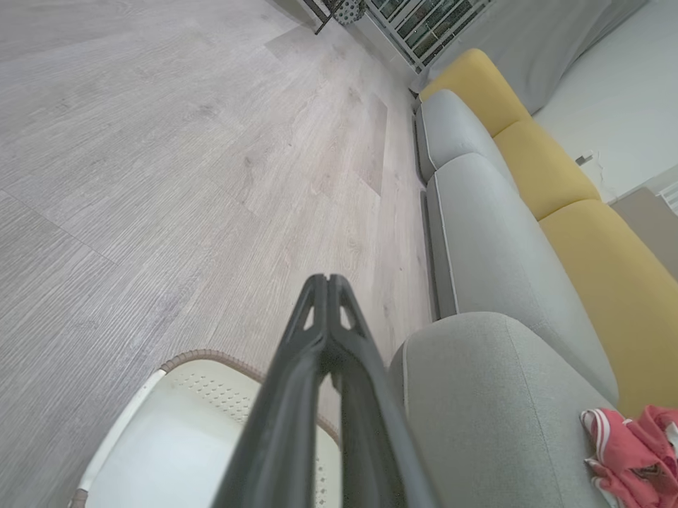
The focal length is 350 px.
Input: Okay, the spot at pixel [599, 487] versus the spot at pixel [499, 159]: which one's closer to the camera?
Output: spot at pixel [599, 487]
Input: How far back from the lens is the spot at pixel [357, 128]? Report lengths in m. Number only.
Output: 1.68
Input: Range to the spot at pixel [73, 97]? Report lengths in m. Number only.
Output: 0.63
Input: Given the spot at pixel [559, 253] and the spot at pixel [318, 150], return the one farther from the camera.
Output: spot at pixel [559, 253]
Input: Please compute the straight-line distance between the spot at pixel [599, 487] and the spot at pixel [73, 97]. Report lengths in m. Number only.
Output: 1.09
